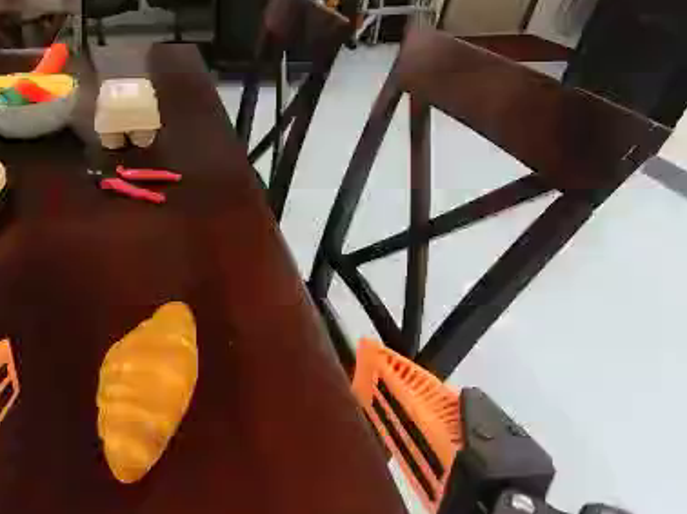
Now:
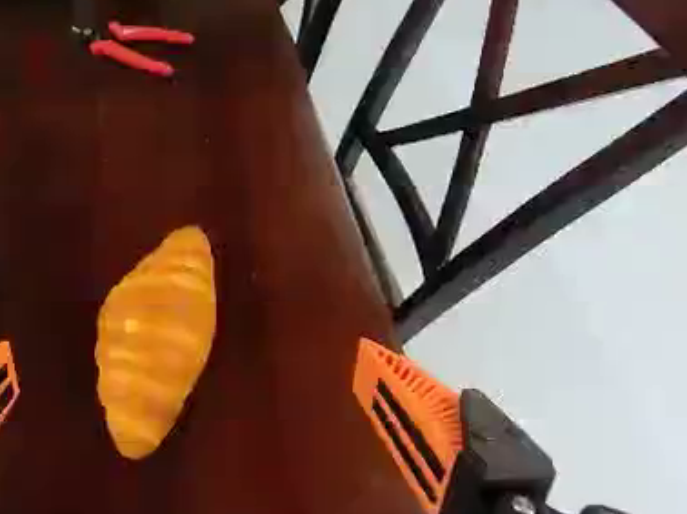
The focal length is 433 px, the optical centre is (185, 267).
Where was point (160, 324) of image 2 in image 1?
[152, 365]
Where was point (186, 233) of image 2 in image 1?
[172, 306]
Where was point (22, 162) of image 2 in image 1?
[42, 263]
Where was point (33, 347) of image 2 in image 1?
[42, 397]
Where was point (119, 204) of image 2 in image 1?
[120, 292]
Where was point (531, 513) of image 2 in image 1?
on the gripper
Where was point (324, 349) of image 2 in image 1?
[292, 397]
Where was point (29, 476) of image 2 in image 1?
[34, 505]
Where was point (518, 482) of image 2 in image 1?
on the gripper
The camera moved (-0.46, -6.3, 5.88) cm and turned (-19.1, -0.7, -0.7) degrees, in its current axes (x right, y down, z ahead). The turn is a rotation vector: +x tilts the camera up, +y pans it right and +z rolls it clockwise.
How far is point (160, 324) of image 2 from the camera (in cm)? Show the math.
Same point in image 1: (152, 365)
Lens distortion: small
Corrected for the turn = (152, 365) rotated by (19.1, 0.7, 0.7) degrees = (158, 218)
Disparity in y = 218 - 324 = -106 px
Pixels from centre = 218 - 267 = -49 px
Depth = (focal length * move down - pixels from centre * move ahead) / disparity = (433 * (-6.3) - (-49) * 5.88) / (-106) = (-2727.9 - (-288.12)) / (-106) = -2439.78 / (-106) = 23.0 cm
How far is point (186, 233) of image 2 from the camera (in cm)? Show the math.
Same point in image 1: (172, 306)
Lens distortion: small
Corrected for the turn = (172, 306) rotated by (19.1, 0.7, 0.7) degrees = (177, 159)
Disparity in y = 159 - 233 = -74 px
Pixels from centre = 159 - 267 = -108 px
Depth = (focal length * move down - pixels from centre * move ahead) / disparity = (433 * (-6.3) - (-108) * 5.88) / (-74) = (-2727.9 - (-635.04)) / (-74) = -2092.86 / (-74) = 28.3 cm
